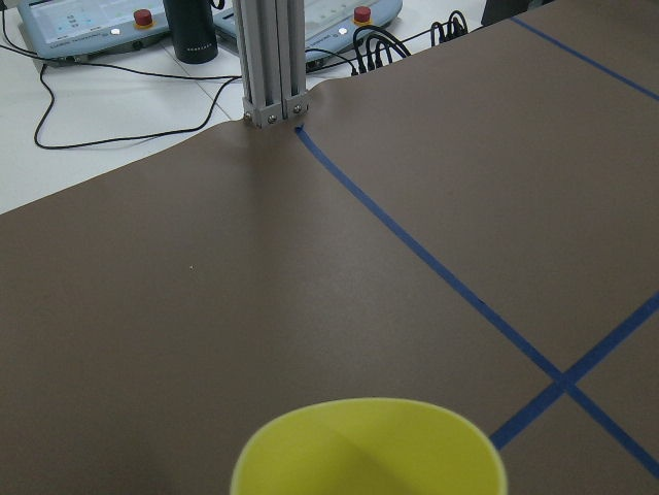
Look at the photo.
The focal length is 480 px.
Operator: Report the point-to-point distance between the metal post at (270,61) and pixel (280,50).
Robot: ~0.015 metres
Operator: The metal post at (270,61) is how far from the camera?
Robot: ~0.473 metres
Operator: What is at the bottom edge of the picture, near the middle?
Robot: It is a smooth, rounded yellow-green object, only partly in view.
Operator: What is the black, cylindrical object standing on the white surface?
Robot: It looks like a black bottle or flask.
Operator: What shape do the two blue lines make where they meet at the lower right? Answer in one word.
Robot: Cross
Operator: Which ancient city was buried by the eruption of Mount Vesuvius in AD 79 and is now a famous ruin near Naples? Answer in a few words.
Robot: Pompeii
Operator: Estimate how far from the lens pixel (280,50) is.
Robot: ~0.470 metres
